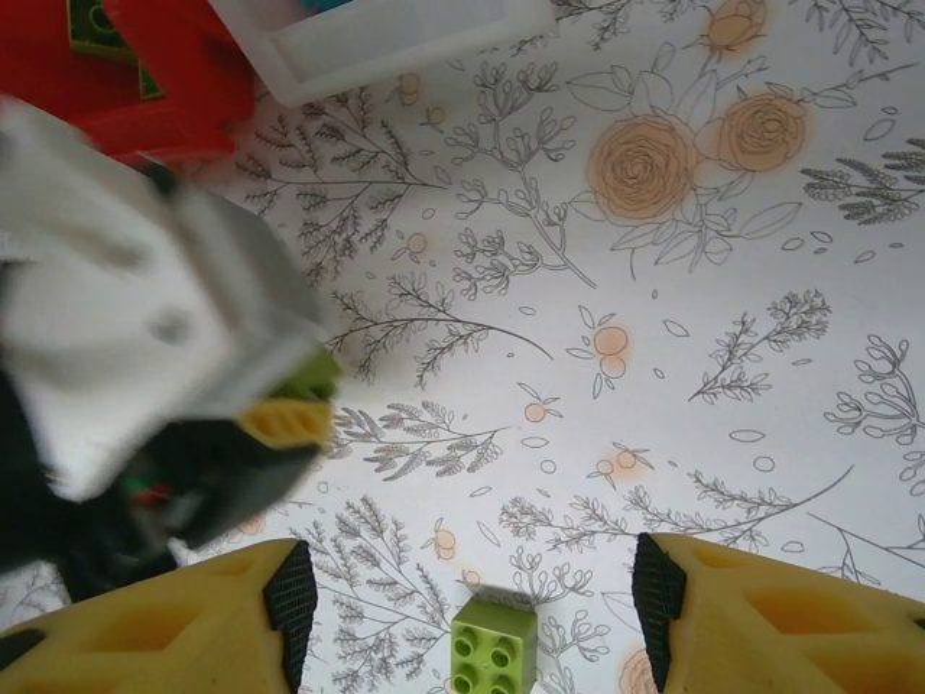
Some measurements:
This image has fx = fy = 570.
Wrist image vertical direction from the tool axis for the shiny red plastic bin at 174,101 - up
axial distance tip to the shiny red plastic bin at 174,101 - 19.0 cm
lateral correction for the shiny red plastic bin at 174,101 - left
